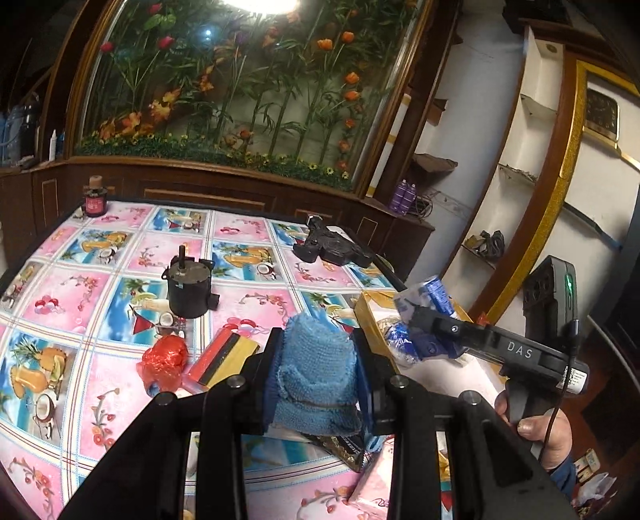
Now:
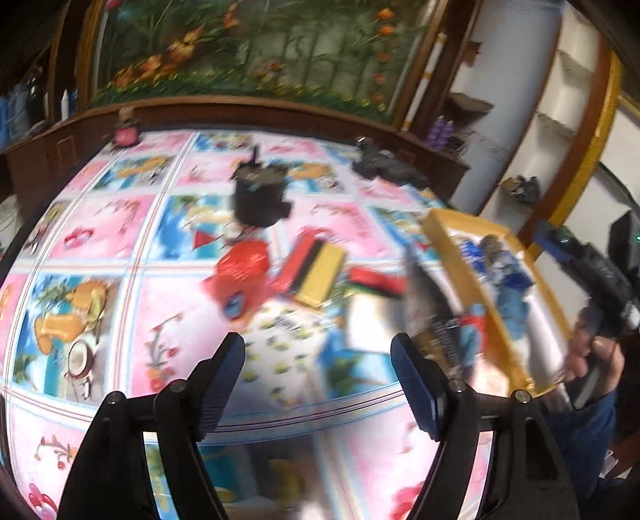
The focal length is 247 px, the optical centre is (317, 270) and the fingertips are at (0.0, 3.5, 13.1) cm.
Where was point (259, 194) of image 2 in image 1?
[186, 290]
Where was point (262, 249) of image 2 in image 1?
[179, 344]
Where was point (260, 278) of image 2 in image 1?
[174, 370]
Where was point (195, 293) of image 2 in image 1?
[130, 373]
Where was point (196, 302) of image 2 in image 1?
[130, 381]
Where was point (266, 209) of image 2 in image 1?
[196, 300]
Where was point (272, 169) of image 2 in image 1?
[202, 264]
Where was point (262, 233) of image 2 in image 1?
[190, 324]
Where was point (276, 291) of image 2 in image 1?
[191, 380]
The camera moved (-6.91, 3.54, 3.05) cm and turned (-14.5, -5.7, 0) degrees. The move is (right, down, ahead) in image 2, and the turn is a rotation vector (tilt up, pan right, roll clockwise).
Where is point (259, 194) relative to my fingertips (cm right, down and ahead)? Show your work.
In image 1: (186, 290)
Lens distortion: too large to triangulate
Depth ≈ 24.3 cm
Right of the camera ≈ -6.1 cm
Down from the camera ≈ -8.0 cm
Offset = (right, down, depth) - fingertips = (-6.1, -8.0, 24.3) - (0.0, 3.5, 13.1) = (-6.1, -11.5, 11.2) cm
Between the fingers? no
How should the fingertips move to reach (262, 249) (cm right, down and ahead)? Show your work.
In image 1: (179, 344)
Lens distortion: too large to triangulate
Depth ≈ 20.2 cm
Right of the camera = (x - centre x) · depth / focal length = (262 - 317) · 20.2 / 247 = -4.5 cm
Down from the camera = (y - centre y) · depth / focal length = (249 - 270) · 20.2 / 247 = -1.7 cm
Offset = (right, down, depth) - fingertips = (-4.5, -1.7, 20.2) - (0.0, 3.5, 13.1) = (-4.5, -5.2, 7.1) cm
Between the fingers? no
